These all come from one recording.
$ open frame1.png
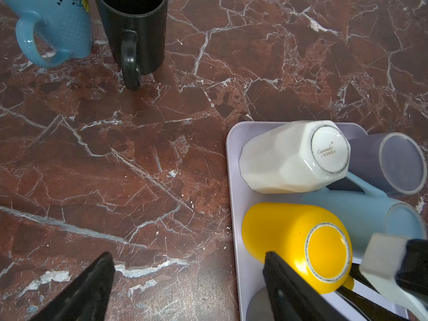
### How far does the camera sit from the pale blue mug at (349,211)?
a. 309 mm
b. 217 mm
b.

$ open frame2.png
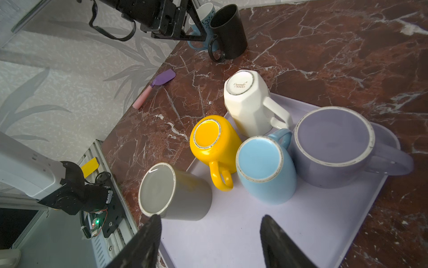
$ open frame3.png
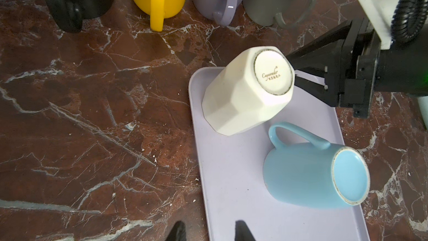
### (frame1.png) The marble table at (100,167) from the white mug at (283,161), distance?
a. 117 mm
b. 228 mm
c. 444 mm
b.

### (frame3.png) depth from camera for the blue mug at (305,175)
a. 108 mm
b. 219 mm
b.

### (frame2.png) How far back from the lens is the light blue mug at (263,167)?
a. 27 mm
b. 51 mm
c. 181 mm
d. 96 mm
c.

